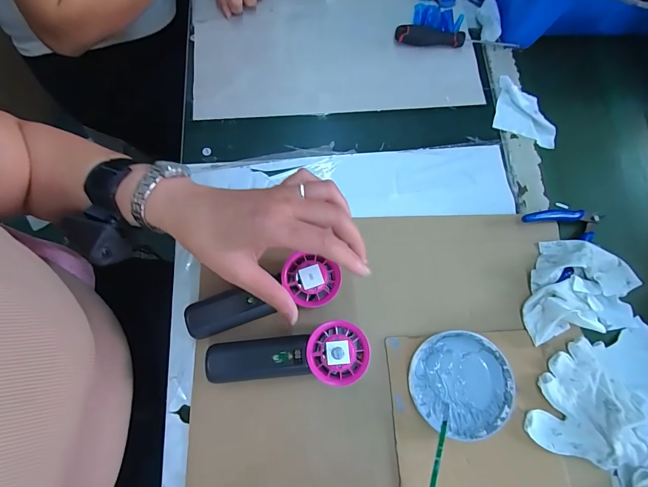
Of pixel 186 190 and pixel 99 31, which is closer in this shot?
pixel 186 190

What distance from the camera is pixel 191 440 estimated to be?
331mm

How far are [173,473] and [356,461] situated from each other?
17.5 cm

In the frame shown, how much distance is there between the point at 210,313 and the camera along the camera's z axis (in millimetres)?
331

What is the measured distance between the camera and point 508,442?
13.44 inches

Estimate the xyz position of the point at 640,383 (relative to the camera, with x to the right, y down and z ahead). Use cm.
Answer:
(34.9, 15.4, 37.5)

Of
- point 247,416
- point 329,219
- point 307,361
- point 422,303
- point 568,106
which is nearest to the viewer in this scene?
point 329,219

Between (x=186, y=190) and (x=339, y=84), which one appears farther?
(x=339, y=84)

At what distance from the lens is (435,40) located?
0.461m

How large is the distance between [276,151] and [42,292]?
0.892 ft

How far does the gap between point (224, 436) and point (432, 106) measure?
455 mm

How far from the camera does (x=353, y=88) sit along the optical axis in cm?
44.5

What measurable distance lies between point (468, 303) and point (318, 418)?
20.2 cm

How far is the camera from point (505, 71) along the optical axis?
46.0cm

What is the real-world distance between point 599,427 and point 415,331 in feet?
0.631

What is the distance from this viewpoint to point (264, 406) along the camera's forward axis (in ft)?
1.145

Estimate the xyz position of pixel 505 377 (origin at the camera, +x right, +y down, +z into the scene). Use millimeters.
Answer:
(184, 135, 344)

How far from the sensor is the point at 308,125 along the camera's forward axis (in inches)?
17.05

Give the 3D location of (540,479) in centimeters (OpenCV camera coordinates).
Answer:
(21.0, 22.9, 32.9)

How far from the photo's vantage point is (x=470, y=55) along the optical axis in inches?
18.17

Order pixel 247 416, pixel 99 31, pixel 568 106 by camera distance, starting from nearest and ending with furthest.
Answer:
pixel 247 416, pixel 99 31, pixel 568 106

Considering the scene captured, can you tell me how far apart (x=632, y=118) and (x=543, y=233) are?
0.302 m

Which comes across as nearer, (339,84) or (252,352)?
(252,352)
